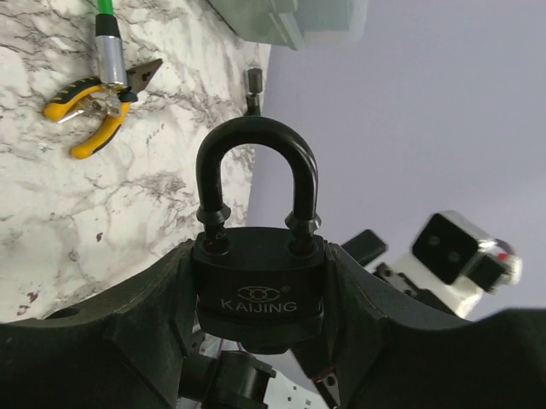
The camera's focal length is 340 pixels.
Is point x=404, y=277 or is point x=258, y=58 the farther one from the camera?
point x=258, y=58
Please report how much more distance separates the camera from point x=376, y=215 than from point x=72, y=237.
around 17.0 in
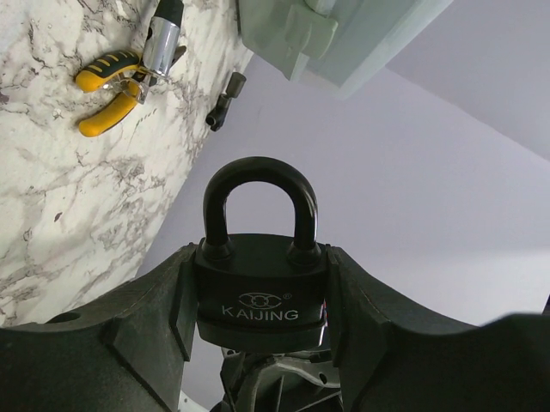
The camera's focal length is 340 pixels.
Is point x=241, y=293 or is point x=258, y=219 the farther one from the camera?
point x=258, y=219
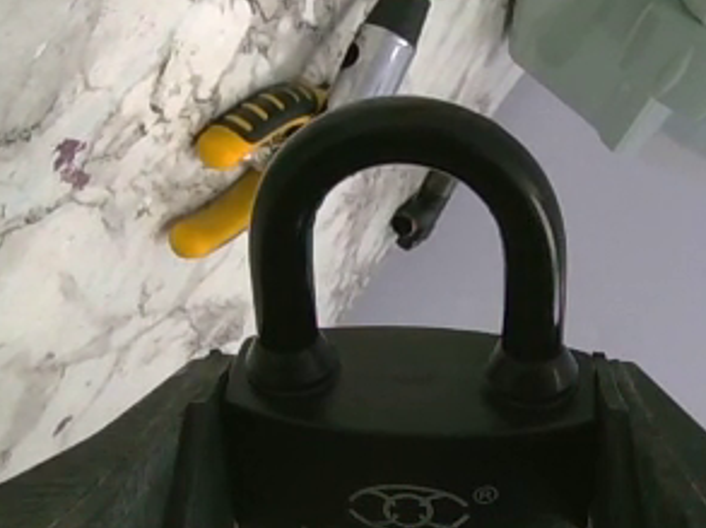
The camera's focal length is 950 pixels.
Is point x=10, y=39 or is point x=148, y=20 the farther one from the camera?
point x=148, y=20
